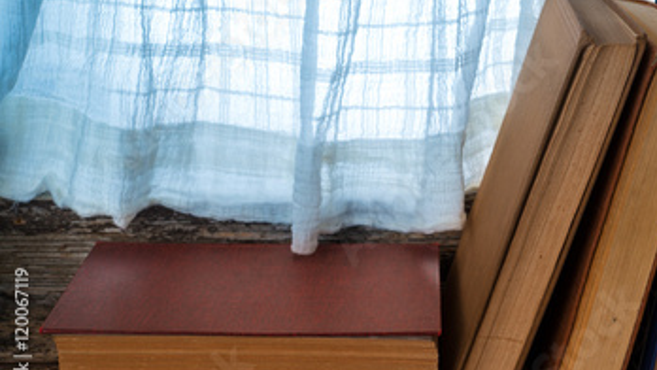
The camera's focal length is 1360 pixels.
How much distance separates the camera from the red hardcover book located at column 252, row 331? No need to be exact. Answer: approx. 0.65 m
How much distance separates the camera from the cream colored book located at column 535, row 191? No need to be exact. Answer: approx. 0.64 m
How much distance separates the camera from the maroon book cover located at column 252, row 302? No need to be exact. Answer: approx. 0.68 m
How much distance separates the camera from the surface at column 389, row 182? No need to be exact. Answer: approx. 0.75 m
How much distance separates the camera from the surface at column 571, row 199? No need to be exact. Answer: approx. 0.64 m
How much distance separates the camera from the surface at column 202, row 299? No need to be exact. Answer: approx. 0.68 m
